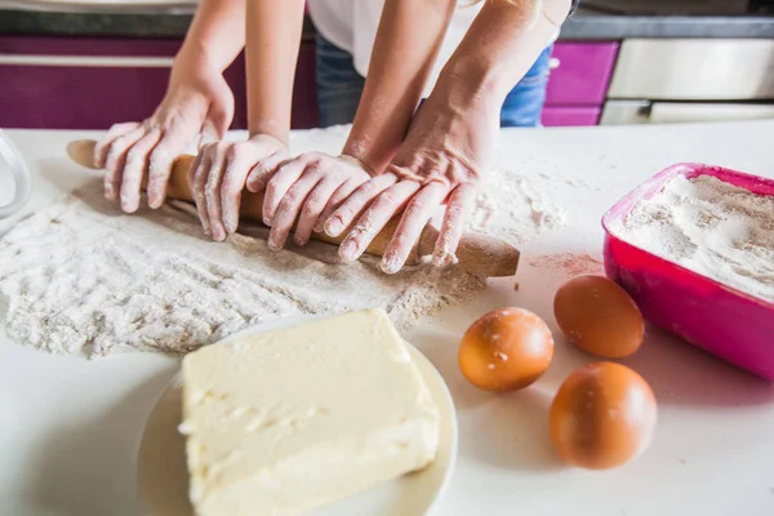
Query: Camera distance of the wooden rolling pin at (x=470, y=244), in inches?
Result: It's roughly 25.4 inches from the lens.
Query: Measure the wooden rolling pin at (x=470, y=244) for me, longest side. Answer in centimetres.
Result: Maybe 39.0 centimetres.
